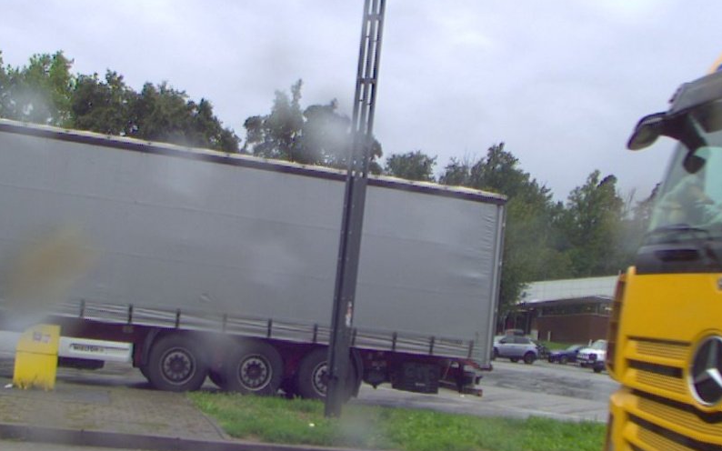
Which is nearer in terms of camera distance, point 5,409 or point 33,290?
point 5,409

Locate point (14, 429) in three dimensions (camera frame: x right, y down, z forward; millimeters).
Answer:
(-3500, 1963, 8607)

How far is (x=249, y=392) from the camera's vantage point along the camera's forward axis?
46.4 feet

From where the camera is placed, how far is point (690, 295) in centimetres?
510

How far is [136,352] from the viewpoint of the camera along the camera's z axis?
15.5m

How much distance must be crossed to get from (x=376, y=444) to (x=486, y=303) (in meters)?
6.60

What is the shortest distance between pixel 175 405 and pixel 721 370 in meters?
8.27

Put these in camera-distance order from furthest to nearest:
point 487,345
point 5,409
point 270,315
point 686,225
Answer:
1. point 487,345
2. point 270,315
3. point 5,409
4. point 686,225

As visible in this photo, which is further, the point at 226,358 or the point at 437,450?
the point at 226,358

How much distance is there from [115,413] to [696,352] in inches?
280

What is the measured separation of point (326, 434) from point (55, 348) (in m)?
3.75

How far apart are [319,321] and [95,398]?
4998 mm

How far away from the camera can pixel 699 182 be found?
18.7 ft

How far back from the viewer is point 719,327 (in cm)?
479

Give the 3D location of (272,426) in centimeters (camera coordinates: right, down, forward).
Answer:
(-103, 223, 1010)

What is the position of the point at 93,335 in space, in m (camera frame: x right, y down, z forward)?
(-4.51, 1.75, 14.64)

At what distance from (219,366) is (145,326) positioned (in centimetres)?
146

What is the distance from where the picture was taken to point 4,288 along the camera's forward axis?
13683 millimetres

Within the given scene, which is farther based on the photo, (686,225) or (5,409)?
(5,409)

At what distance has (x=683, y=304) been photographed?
5126 mm

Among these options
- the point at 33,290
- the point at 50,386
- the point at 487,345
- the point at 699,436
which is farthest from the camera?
the point at 487,345

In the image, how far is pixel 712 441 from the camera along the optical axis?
4.70m

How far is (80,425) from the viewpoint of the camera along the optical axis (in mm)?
9127
